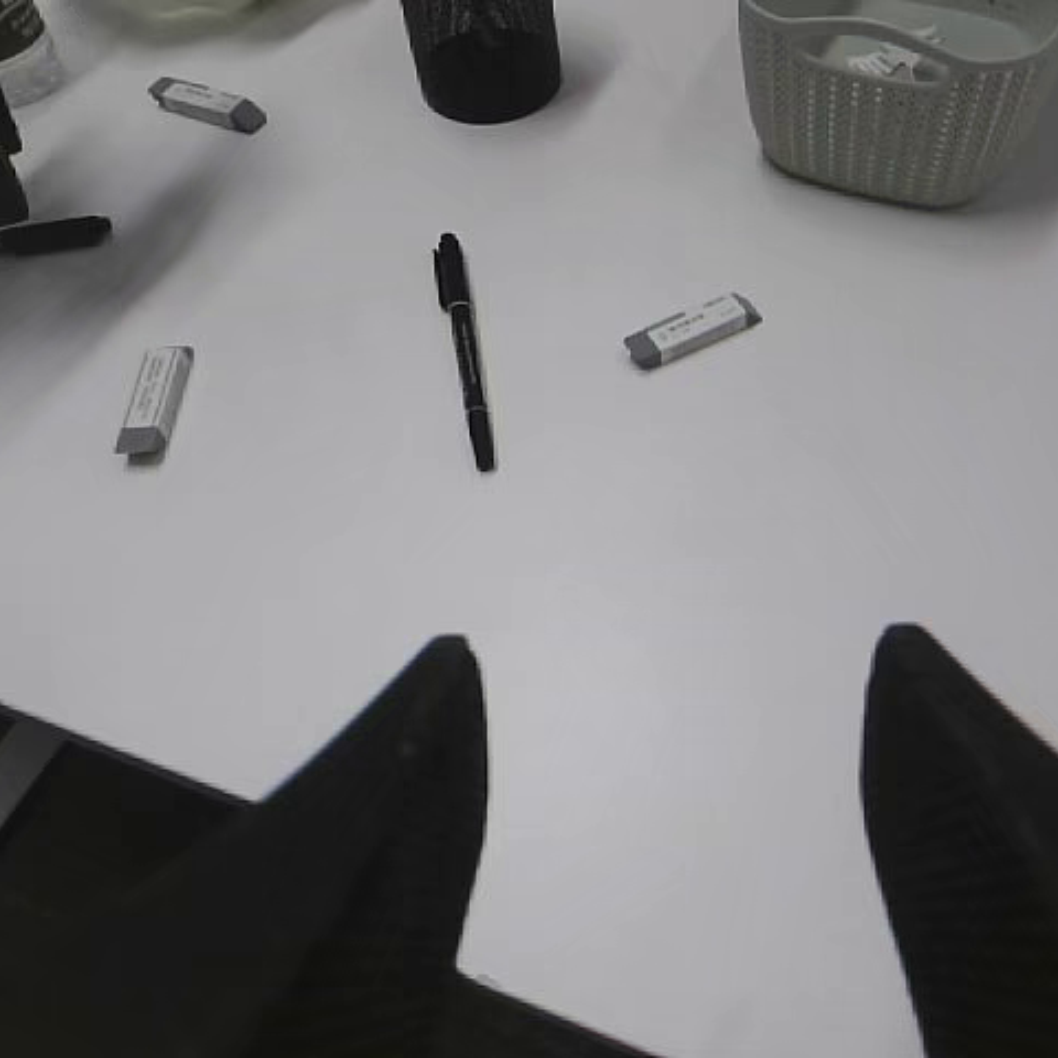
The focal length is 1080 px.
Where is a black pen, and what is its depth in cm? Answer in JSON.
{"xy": [452, 287], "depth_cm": 49.2}
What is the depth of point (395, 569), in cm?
41.2
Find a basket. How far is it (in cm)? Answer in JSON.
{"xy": [898, 100], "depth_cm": 47.7}
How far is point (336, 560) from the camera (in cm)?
41.6
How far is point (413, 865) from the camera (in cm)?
9.2
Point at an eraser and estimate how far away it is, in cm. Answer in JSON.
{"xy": [184, 98], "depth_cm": 58.4}
